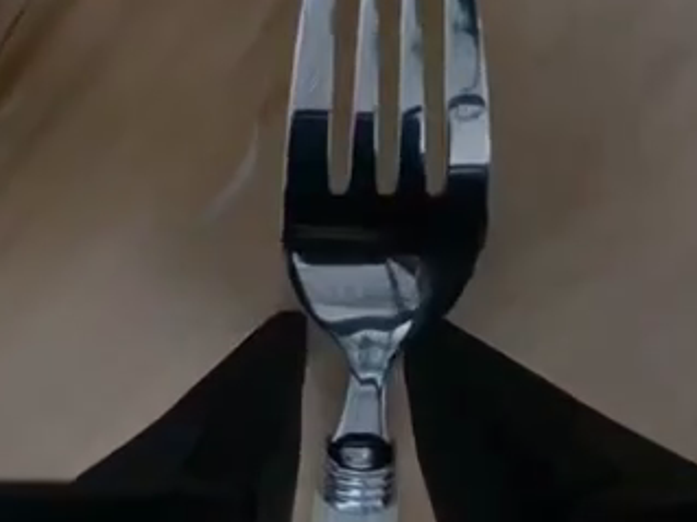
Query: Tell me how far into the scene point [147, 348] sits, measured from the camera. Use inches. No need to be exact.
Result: From the lens, point [147, 348] is about 4 in away.
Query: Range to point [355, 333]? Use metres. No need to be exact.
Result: The range from the camera to point [355, 333] is 0.09 m.
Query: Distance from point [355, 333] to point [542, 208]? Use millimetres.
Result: The vector from point [542, 208] to point [355, 333] has a length of 31 mm.
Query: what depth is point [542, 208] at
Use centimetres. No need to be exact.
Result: Looking through the camera, point [542, 208] is about 10 cm away.
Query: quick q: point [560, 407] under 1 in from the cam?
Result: no
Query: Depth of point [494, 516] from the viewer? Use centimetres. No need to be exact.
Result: The distance from the camera to point [494, 516] is 7 cm.
